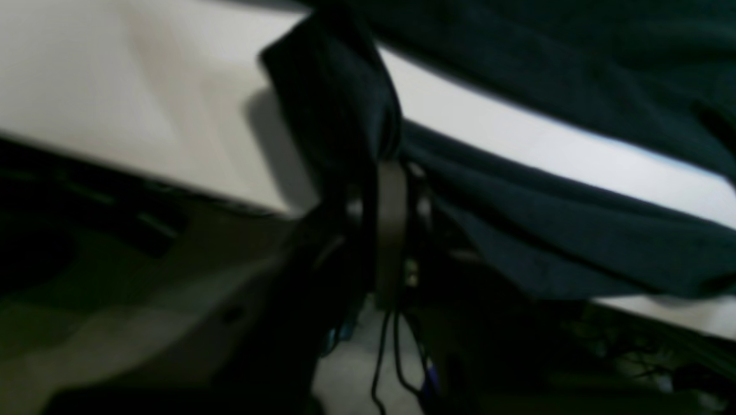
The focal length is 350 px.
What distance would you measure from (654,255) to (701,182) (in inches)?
2.45

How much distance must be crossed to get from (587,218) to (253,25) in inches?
6.61

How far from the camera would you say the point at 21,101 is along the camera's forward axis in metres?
0.110

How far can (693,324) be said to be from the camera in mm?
222

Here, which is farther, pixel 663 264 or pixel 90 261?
pixel 90 261

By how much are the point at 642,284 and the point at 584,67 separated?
0.391ft

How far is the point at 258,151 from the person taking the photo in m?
0.131

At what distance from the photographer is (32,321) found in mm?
773

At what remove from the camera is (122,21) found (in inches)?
4.38

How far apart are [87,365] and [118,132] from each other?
3.215ft

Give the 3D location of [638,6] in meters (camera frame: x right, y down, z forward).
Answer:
(0.128, -0.095, 0.157)

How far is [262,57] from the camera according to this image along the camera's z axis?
0.122 m

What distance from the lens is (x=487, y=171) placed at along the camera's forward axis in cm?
15.2

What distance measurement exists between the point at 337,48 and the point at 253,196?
6.3 cm

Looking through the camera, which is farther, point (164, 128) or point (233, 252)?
point (233, 252)

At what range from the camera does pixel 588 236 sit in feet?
0.539

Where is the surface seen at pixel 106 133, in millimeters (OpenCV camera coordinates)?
(-88, -25, 118)

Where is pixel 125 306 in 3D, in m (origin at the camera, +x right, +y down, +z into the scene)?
(-0.560, 0.230, 0.811)

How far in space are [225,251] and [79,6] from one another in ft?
2.591

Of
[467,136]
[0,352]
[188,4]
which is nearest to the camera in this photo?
[188,4]

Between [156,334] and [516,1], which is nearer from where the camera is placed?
[516,1]

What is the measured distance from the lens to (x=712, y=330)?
232mm

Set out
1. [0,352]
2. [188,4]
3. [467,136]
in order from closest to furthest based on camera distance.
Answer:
[188,4] < [467,136] < [0,352]
